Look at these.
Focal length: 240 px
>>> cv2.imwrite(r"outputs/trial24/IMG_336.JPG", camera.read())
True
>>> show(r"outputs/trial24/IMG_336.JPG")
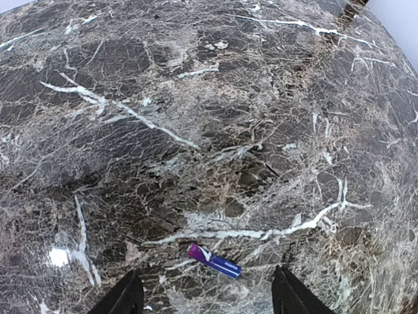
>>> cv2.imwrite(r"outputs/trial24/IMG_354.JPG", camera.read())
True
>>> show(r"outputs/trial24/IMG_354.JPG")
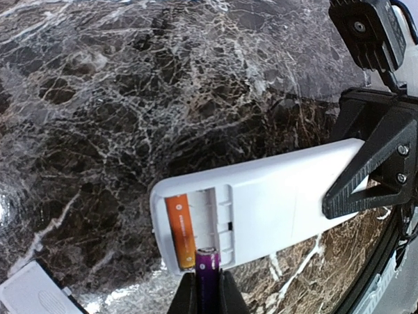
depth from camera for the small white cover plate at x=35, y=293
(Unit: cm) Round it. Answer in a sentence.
The estimated depth of the small white cover plate at x=35, y=293 from the camera is 9cm.
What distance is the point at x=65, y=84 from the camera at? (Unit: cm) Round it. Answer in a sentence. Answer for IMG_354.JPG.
From where the picture was taken, the point at x=65, y=84 is about 11cm away.
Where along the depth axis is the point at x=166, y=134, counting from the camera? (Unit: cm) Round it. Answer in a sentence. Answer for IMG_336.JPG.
The picture puts the point at x=166, y=134 at a depth of 20cm.
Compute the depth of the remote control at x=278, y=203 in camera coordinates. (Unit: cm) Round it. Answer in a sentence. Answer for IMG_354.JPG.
The remote control at x=278, y=203 sits 11cm from the camera.
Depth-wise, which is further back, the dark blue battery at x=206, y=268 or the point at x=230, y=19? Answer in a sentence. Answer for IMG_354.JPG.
Between the dark blue battery at x=206, y=268 and the point at x=230, y=19, the object deeper in the scene is the point at x=230, y=19.
